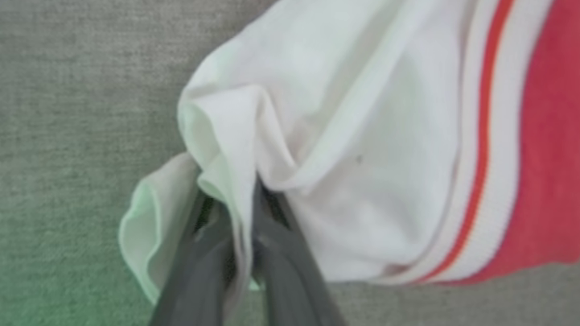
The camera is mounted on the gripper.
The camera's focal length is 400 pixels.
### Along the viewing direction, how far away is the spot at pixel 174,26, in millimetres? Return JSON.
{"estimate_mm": 110}

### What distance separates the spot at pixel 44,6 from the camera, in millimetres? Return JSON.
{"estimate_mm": 100}

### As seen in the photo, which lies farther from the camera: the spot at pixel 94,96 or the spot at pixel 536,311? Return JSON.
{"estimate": "spot at pixel 536,311"}

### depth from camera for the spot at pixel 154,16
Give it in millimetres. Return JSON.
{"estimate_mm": 109}

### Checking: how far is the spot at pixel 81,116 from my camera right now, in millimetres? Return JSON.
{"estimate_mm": 101}

